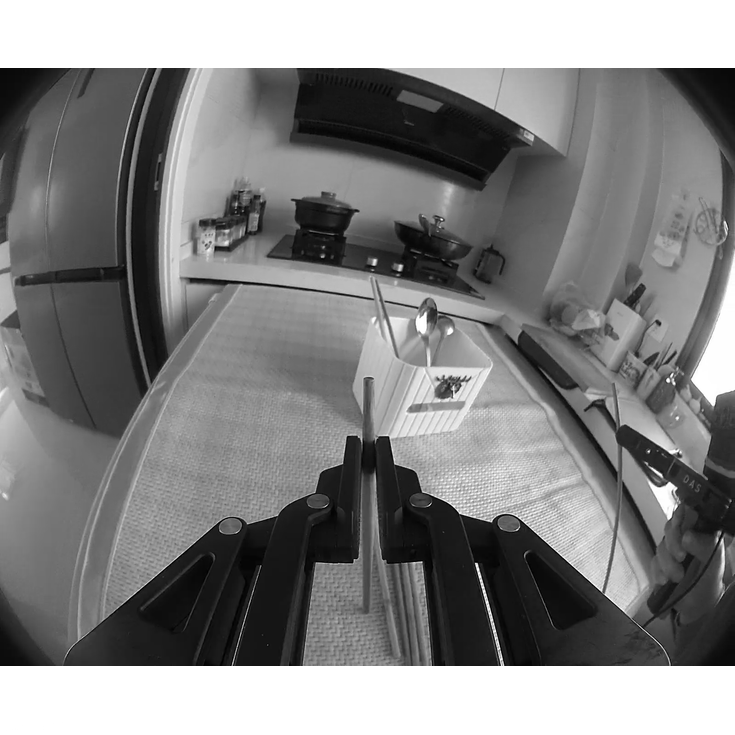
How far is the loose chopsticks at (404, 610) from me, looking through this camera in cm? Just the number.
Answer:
19.8
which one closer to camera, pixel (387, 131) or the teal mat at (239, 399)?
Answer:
teal mat at (239, 399)
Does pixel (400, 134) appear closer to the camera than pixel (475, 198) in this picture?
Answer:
Yes.
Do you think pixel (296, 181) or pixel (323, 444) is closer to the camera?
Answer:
pixel (323, 444)
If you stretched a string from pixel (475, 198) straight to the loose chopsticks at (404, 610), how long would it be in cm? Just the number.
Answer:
151.3
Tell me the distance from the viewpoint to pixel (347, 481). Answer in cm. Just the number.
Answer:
8.5
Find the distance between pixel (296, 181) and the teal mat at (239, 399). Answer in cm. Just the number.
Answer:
108.1
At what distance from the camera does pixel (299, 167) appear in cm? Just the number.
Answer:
97.2
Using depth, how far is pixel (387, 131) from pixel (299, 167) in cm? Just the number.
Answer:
40.8
